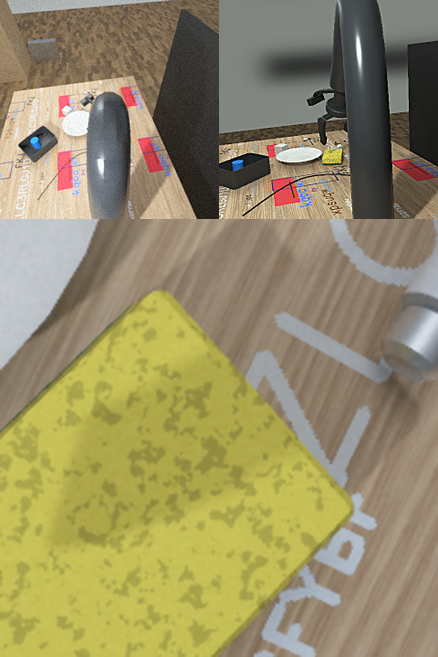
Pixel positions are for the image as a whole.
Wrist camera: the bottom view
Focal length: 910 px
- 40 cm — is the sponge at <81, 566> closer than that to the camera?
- yes
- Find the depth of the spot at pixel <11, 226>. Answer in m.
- approximately 0.179 m
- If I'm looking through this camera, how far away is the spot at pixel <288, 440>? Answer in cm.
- approximately 18.6 cm
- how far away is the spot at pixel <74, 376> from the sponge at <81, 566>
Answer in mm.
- approximately 37 mm
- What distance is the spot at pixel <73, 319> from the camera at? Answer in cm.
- approximately 19.8 cm
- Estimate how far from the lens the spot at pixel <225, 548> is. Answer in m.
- approximately 0.182 m
